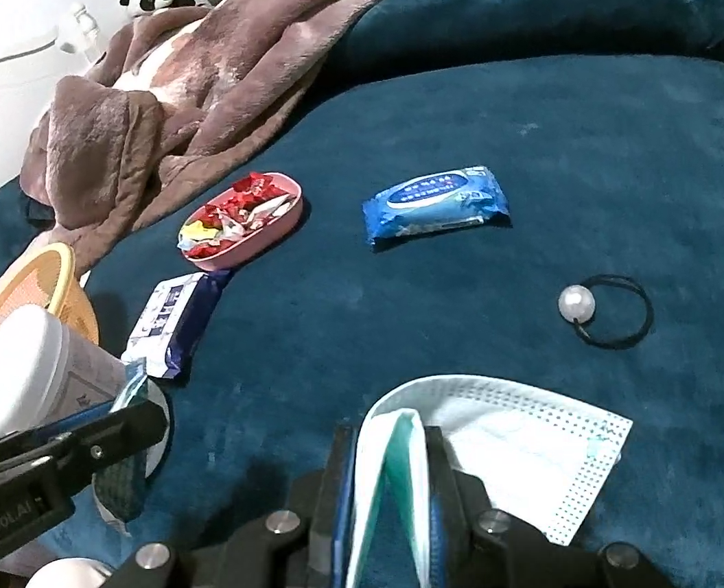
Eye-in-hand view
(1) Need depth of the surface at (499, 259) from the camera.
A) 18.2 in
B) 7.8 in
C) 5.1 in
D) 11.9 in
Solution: D)
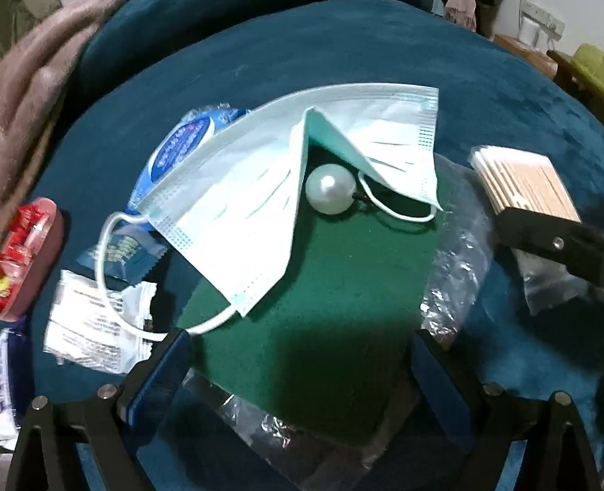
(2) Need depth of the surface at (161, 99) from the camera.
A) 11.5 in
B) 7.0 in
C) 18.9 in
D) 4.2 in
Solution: A)
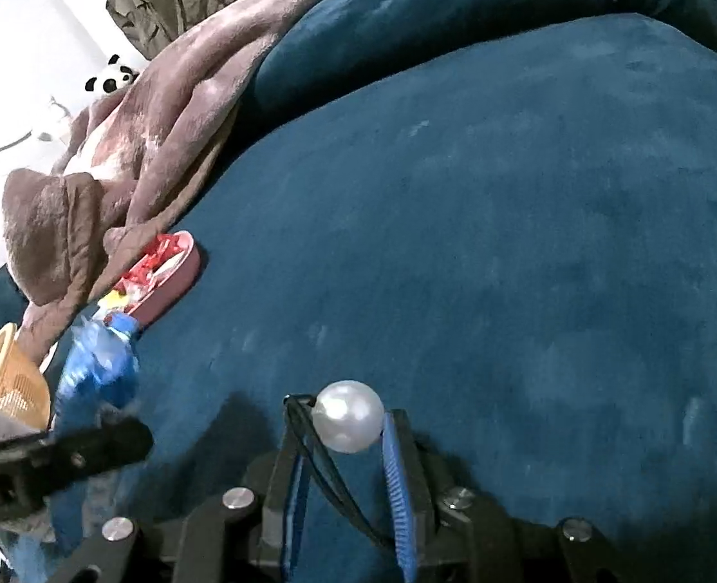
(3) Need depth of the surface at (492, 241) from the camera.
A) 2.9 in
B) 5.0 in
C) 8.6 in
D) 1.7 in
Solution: C)
